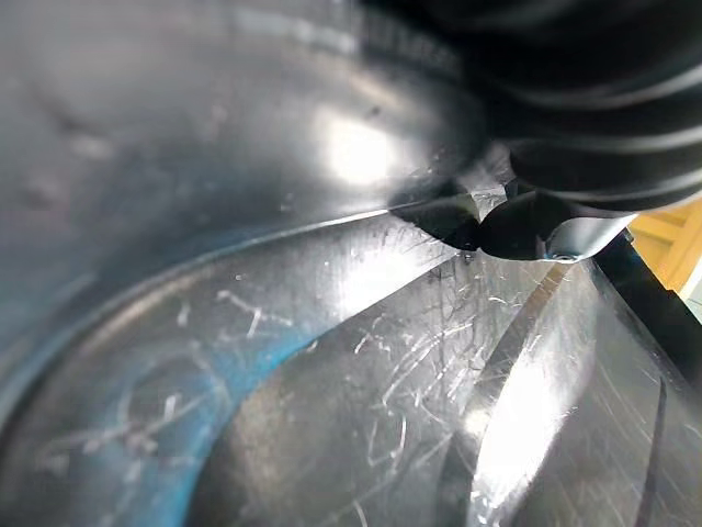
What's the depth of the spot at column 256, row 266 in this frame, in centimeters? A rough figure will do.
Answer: Its depth is about 6 cm.
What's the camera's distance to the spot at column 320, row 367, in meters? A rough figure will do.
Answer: The camera is 0.06 m from the spot at column 320, row 367.
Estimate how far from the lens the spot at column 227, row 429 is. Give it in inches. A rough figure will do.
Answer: The camera is 2 in from the spot at column 227, row 429.
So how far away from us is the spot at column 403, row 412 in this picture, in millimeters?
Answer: Somewhere near 67 mm.
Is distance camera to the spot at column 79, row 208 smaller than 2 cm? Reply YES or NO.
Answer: NO.
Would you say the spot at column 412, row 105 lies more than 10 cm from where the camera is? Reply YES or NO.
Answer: NO.
